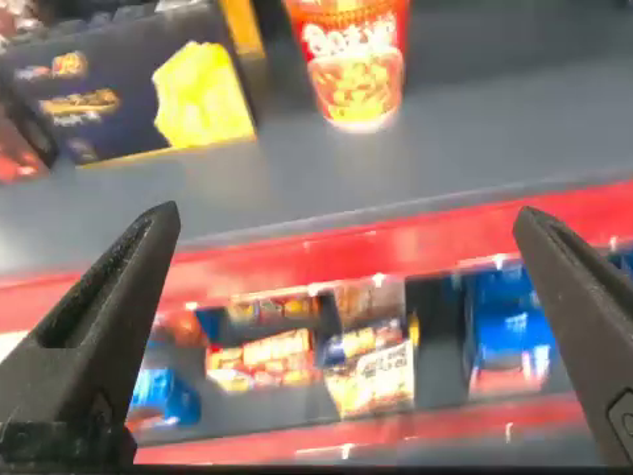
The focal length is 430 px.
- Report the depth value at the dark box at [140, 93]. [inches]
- 12.5 inches
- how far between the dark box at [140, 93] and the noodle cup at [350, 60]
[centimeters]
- 15.7 centimeters
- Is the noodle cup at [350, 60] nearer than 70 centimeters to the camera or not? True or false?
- true
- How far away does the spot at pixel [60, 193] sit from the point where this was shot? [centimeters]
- 34.5 centimeters
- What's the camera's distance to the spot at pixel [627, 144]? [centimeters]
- 27.8 centimeters
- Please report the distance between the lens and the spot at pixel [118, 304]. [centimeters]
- 8.6 centimeters
